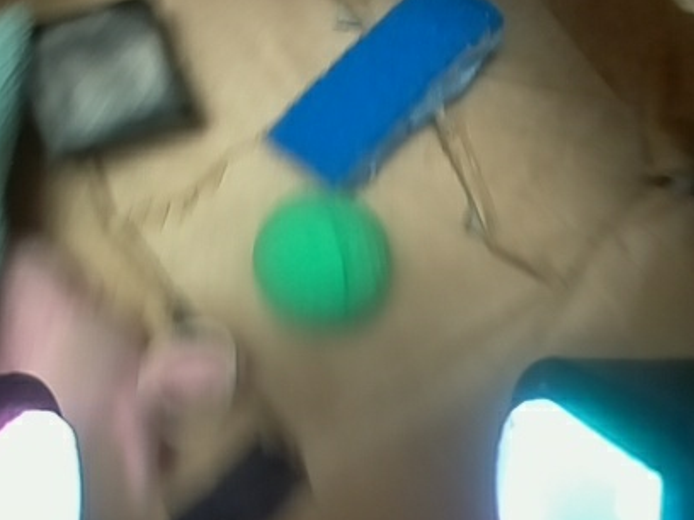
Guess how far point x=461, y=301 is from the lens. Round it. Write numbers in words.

seventeen centimetres

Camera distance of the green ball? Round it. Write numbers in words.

sixteen centimetres

